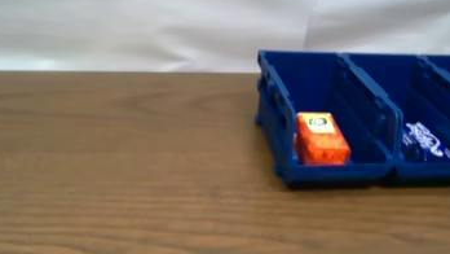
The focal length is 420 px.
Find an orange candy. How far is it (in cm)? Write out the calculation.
Location: (322, 138)
Edges: (295, 138), (344, 138)
Span in pixels = 344 - 295 = 49 px
Physical span ≈ 4.6 cm
Distance from the camera = focal length × physical span / span in pixels = 420 × 4.6 / 49 = 39.4 cm
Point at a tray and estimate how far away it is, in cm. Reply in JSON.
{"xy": [336, 173], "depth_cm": 38.5}
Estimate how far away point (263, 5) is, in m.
0.579
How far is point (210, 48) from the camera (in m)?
0.609
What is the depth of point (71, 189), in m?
0.386
